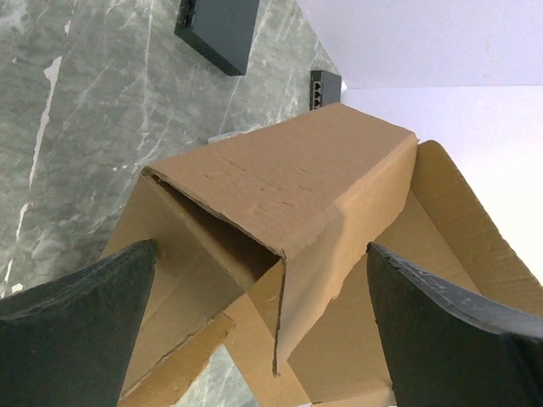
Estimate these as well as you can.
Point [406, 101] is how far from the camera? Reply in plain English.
Point [406, 101] lies at roughly 81.3 cm from the camera.
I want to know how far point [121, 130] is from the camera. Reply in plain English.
In this image, the depth of point [121, 130] is roughly 33.3 cm.
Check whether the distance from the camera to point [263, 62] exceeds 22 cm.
Yes
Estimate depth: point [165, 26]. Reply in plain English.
Point [165, 26] has a depth from the camera of 36.2 cm.
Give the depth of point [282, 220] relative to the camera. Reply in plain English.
Seen from the camera, point [282, 220] lies at a depth of 13.9 cm.
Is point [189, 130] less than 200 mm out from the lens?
No
